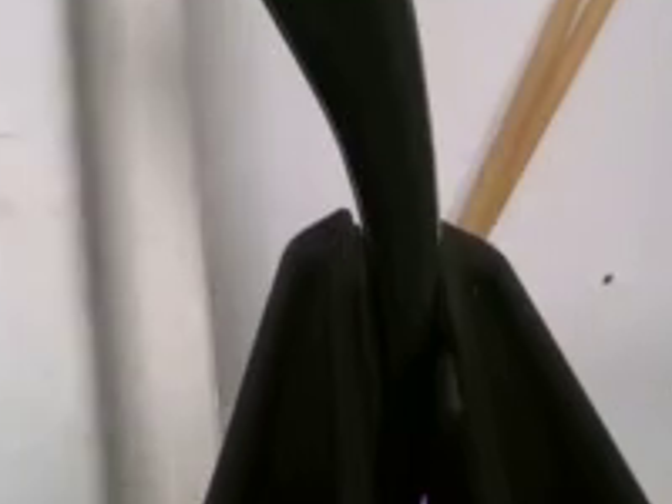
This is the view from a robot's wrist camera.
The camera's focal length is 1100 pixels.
i need the depth for point (643, 294)
(in inches)
12.1 inches.

So how far away from us is point (173, 462) in this picture? (in inches)
6.8 inches.

need distance point (173, 462) to point (72, 5)
(in inches)
2.8 inches.

Depth of point (633, 95) from the viewer? (in inches)
12.3 inches.

What's the z-distance of point (72, 5) from the camera? (in inches)
6.1 inches.

Roughly how far is point (606, 344) from point (643, 294) in the actual scene? (in inches)
0.7 inches.

depth from camera for point (582, 294)
(in inches)
12.0 inches.

Please give distance of point (582, 294) from point (633, 95). (in inches)
2.3 inches.

